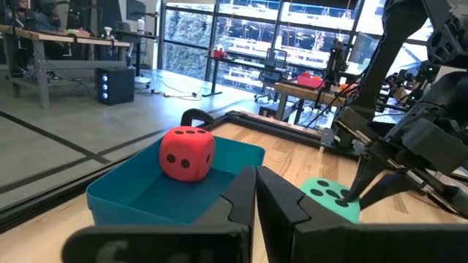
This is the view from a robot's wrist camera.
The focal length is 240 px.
Suppose a robot must pull the smooth tray @ 132,191, not push it, so it lines up with the image centre. Which side of the smooth tray @ 132,191 should the gripper hold, right or left?
a. right b. left
Answer: a.
Which side should I shove the smooth tray @ 132,191 from, left or right, so it slides out of the frame across the more distant side edge?
a. right b. left
Answer: b.
